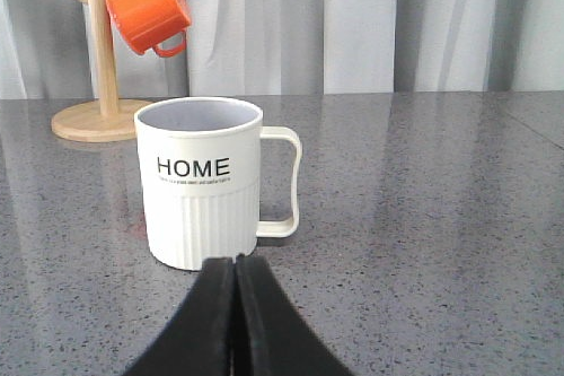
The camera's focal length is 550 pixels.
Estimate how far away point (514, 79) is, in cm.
77.6
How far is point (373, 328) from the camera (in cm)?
30.4
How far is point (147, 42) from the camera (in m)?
0.594
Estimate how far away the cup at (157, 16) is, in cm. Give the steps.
True span: about 7.4 cm
Edge pixels: (121, 32), (185, 4)
Span in pixels = sqrt((185 - 121)^2 + (32 - 4)^2) = 70 px
Depth = focal length * true span / span in pixels = 550 * 7.4 / 70 = 58.1 cm
